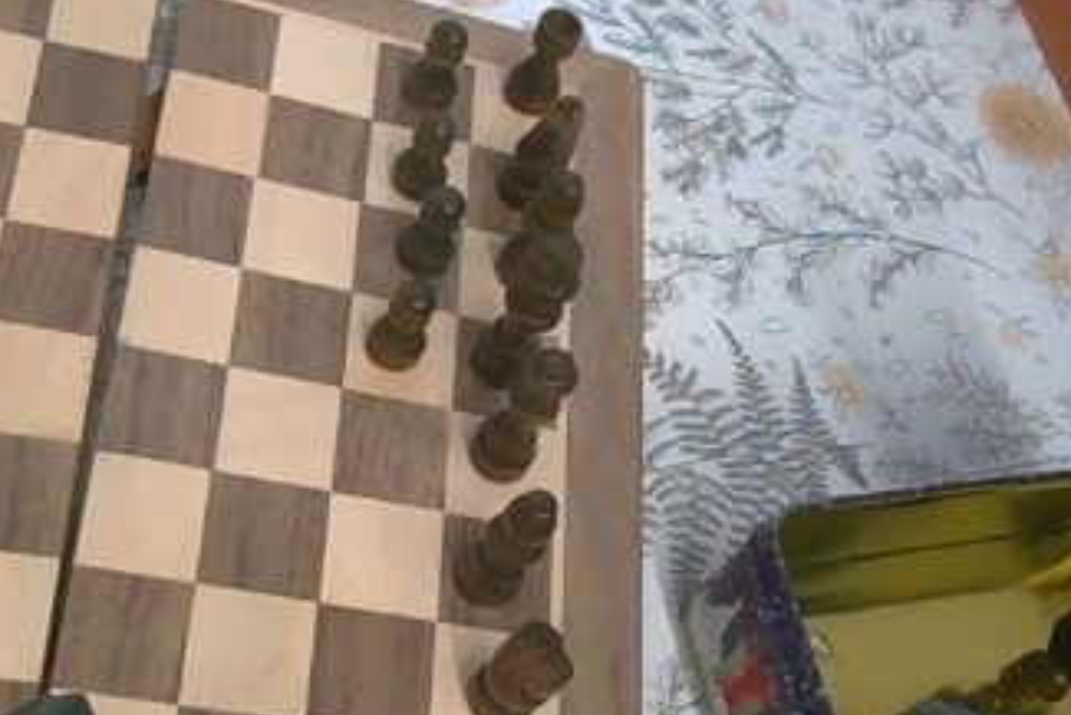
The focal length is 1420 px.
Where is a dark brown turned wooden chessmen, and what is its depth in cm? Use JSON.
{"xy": [525, 673], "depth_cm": 32.4}
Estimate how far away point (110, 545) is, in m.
0.34
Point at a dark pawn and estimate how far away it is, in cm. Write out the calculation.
Location: (555, 34)
Edges: (518, 111), (573, 14)
Size in the image = √((573 − 518)² + (111 − 14)²) = 112 px
Physical size ≈ 3.3 cm
Distance = focal length × physical size ÷ size in the image = 1420 × 3.3 ÷ 112 = 41.8 cm
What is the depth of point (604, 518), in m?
0.38
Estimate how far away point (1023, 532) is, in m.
0.43
